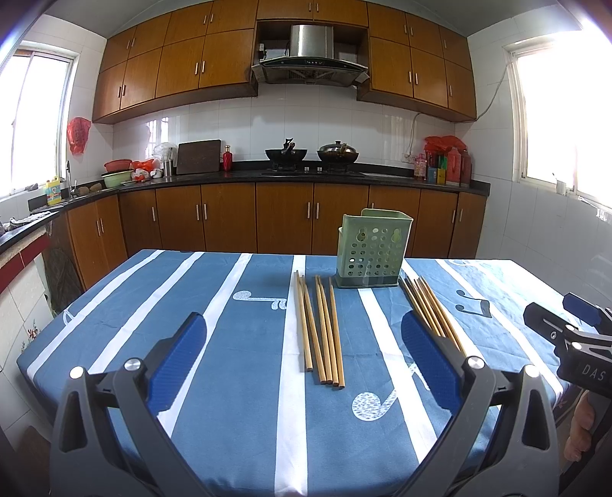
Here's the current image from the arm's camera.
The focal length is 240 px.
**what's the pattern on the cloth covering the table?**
blue and white stripes

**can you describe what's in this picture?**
a kitchen with brown cabinets and a dark counter, where wooden sticks and a green holder sit on a striped cloth in front of gripper jaws.

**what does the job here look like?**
sorting chopsticks into a holder

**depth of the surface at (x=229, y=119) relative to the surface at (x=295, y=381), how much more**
approx. 4.9 feet

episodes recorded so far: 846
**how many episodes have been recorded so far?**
846 episodes

